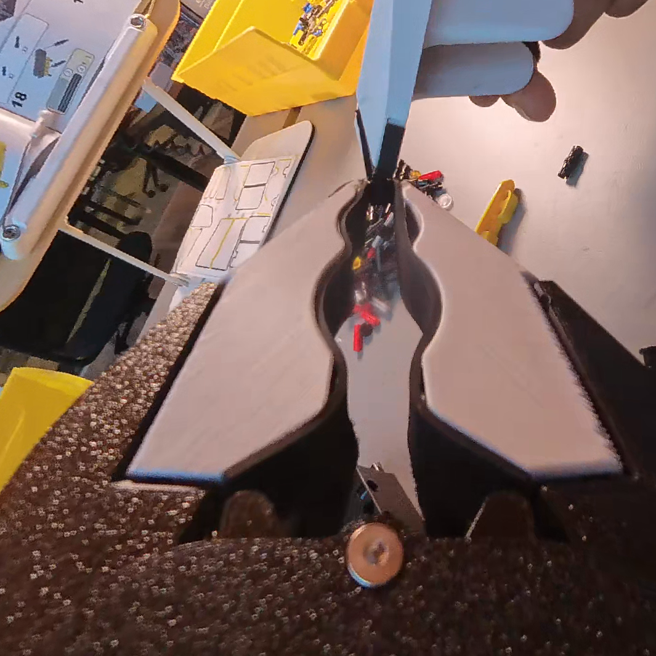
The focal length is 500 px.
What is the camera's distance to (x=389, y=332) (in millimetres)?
273

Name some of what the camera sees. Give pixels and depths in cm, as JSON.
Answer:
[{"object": "yellow beam", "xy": [499, 212], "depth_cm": 22.5}]

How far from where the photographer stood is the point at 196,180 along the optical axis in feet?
6.903

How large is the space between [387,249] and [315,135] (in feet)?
0.728

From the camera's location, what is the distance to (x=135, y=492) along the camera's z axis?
70 millimetres

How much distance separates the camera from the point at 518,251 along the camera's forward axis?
21.8 centimetres

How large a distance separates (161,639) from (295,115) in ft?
1.733

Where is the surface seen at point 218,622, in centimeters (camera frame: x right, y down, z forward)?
(-1.0, 2.7, 5.5)

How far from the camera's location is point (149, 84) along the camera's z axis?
43.5cm

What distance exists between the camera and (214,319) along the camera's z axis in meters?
0.092

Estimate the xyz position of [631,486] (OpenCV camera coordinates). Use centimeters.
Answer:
(3.9, 1.9, 6.3)

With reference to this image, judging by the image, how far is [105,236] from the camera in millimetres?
2719

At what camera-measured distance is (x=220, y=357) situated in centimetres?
8.5
